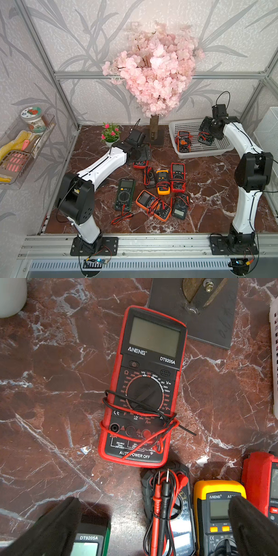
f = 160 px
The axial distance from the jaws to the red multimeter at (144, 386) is 12.5 centimeters.
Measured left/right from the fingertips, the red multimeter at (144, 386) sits 1.2 centimeters to the left.
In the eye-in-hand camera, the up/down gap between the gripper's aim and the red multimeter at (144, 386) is 3.1 centimeters up.
